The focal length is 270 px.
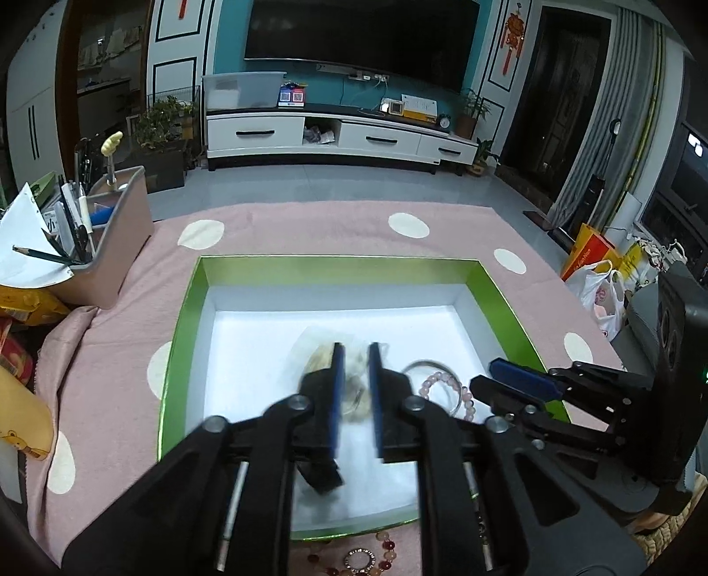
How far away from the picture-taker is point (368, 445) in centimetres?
18.6

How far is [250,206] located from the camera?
15.19 inches

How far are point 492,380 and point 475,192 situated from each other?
2.154 m

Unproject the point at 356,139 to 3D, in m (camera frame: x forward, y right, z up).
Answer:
(1.621, 0.020, 0.928)

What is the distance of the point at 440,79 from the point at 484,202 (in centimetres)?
105.8

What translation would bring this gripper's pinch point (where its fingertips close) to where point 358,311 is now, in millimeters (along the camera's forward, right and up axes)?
(154, 5, 3)

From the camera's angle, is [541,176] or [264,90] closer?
[264,90]

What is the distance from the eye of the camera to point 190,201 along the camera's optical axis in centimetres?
119.0

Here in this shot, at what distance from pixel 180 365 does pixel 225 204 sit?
1.274m

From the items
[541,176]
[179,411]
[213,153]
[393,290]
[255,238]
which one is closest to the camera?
[179,411]

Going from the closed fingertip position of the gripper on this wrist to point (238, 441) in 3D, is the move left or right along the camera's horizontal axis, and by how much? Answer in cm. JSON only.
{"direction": "left", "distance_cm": 3.5}

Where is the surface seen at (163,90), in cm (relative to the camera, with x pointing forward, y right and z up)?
(112.1, -126.4, 126.1)

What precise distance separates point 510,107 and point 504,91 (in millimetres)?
209

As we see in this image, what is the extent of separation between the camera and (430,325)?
288 mm

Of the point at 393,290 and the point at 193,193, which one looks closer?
the point at 393,290

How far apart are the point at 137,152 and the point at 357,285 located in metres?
1.741

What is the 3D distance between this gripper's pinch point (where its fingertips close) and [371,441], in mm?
111

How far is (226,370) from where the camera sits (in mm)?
210

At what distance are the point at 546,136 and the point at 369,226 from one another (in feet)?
9.490

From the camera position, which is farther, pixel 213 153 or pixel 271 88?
pixel 213 153

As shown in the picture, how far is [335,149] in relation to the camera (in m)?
1.634

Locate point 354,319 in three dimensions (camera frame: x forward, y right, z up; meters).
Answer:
(0.277, 0.001, -0.039)

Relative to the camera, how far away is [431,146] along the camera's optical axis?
181.0 cm

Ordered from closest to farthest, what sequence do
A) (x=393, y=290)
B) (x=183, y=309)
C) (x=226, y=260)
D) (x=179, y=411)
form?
(x=179, y=411), (x=183, y=309), (x=226, y=260), (x=393, y=290)

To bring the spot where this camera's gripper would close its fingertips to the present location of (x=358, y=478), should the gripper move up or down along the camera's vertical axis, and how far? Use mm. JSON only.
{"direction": "down", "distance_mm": 113}

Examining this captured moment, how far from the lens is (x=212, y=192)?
1279mm

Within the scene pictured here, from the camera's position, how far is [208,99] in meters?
1.136
